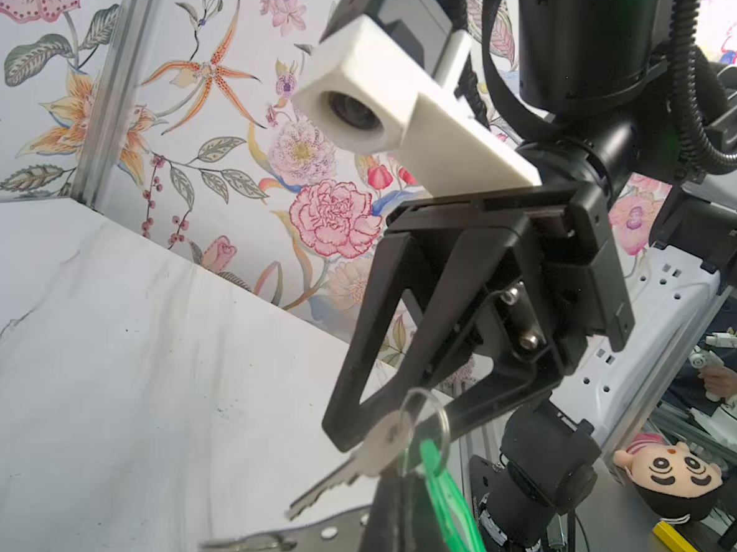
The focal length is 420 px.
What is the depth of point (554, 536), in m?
0.48
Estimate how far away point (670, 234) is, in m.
0.43
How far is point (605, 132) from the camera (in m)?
0.20
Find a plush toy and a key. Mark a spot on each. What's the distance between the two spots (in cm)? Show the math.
Plush toy: pixel (676, 480), depth: about 62.8 cm
Key: pixel (365, 467), depth: about 9.9 cm
Gap across the image: about 49.4 cm
Depth gap = 62.8 - 9.9 = 52.9 cm
Straight-line distance = sqrt(gap across the image^2 + depth gap^2) = sqrt(49.4^2 + 52.9^2) = 72.4 cm
